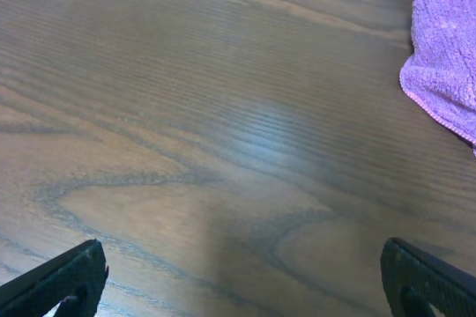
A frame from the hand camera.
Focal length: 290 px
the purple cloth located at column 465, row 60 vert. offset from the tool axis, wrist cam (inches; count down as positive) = -1.9
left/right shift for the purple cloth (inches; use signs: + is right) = +7.2
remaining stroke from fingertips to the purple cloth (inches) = 6.7
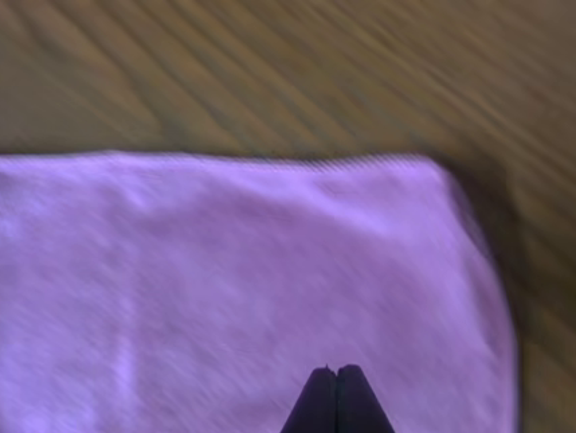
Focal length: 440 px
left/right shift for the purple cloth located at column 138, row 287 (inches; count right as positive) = -3.5
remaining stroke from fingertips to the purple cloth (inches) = 4.0
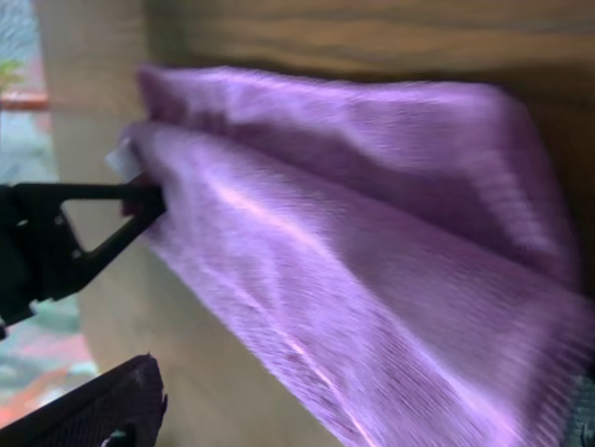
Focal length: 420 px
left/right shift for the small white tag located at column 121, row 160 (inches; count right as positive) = -6.3
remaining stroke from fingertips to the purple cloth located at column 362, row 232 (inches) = 1.4
